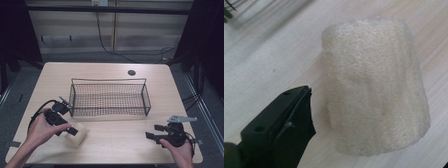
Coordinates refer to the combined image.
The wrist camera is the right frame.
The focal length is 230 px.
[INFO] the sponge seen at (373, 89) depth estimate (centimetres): 12.4
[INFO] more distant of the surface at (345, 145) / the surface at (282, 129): surface at (345, 145)
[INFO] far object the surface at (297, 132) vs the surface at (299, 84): surface at (299, 84)
